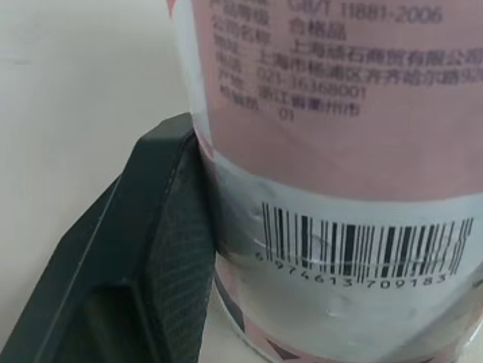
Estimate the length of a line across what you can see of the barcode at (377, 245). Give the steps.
Actual size ≈ 2.6 cm
Edges: (265, 238), (463, 252)
Apparent size = √((463 − 265)² + (252 − 238)²) = 198 px
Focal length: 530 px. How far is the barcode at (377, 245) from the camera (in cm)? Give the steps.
Depth = focal length × actual size / apparent size = 530 × 2.6 / 198 = 7.0 cm
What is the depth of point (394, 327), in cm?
7.7
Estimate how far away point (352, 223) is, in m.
0.063
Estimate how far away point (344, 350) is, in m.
0.082
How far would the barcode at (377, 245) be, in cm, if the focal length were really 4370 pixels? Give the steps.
Depth = focal length × actual size / apparent size = 4370 × 2.6 / 198 = 57.4 cm
